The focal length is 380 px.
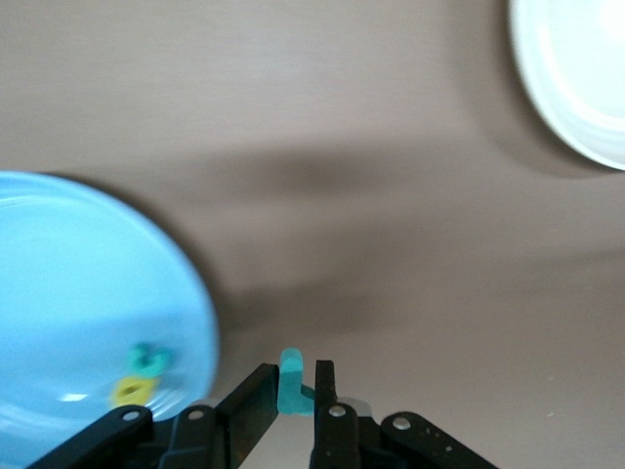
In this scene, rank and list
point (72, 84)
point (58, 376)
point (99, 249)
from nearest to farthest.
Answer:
point (72, 84), point (99, 249), point (58, 376)

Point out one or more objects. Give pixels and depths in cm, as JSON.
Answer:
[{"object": "round blue plate", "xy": [59, 284], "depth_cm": 22.7}, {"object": "small teal foam letter", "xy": [290, 382], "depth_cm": 15.6}]

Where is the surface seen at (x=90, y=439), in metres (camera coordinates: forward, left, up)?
(0.102, 0.061, -0.054)

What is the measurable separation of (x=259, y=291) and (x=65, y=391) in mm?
145

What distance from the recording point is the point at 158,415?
249 millimetres

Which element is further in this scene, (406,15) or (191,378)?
(191,378)

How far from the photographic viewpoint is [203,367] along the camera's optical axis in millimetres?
231

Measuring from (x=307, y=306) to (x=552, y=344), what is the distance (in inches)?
7.31

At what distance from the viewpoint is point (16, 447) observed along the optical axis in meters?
0.246

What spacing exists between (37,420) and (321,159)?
0.832 ft

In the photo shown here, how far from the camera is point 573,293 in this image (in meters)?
0.266

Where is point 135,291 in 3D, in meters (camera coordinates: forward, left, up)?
(0.231, 0.111, -0.032)

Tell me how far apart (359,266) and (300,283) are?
0.132ft

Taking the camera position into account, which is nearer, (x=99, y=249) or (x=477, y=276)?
(x=99, y=249)

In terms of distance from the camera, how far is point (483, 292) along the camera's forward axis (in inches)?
10.24

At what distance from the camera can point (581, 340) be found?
279 mm

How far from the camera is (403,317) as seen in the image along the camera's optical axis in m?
0.260

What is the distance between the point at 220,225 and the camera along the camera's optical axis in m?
0.230
